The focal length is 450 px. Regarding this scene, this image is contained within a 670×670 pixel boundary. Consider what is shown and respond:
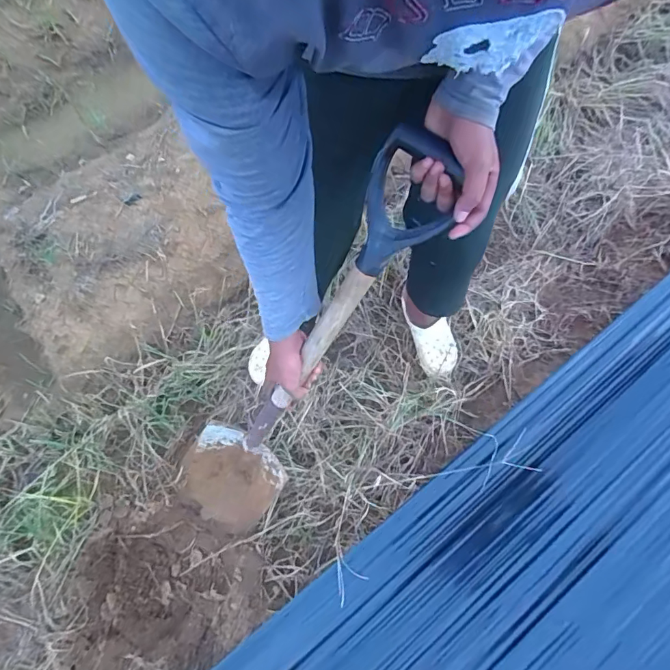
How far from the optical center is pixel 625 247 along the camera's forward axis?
1330 mm

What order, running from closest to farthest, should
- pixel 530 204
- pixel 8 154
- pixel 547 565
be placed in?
1. pixel 547 565
2. pixel 530 204
3. pixel 8 154

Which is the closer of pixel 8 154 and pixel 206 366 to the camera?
pixel 206 366

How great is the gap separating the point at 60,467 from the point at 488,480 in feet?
3.385

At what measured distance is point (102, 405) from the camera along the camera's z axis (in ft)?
3.740

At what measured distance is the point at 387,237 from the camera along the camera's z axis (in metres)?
0.559

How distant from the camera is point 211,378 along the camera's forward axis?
4.001 ft

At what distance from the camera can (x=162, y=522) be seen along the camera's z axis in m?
1.083

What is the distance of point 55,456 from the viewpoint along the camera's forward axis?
1.123m

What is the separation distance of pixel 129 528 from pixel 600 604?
1021 millimetres

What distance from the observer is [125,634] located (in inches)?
39.73

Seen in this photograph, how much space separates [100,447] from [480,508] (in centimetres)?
93.5

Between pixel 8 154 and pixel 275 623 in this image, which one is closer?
pixel 275 623

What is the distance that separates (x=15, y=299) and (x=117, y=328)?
0.994 feet

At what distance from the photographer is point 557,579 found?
2.799ft

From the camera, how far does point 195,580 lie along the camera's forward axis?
1066 mm

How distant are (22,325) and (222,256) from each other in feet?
1.863

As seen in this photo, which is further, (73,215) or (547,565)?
(73,215)

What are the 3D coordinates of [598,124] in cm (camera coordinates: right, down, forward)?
(87.4, -70.0, 149.4)

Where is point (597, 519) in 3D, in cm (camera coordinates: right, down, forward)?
(51.8, 36.4, 88.7)

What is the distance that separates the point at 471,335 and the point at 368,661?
30.09 inches

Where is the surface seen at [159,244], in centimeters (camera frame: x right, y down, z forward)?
(-49.4, -25.5, 126.7)

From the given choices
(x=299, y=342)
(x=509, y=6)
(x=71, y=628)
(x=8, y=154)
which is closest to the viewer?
(x=509, y=6)
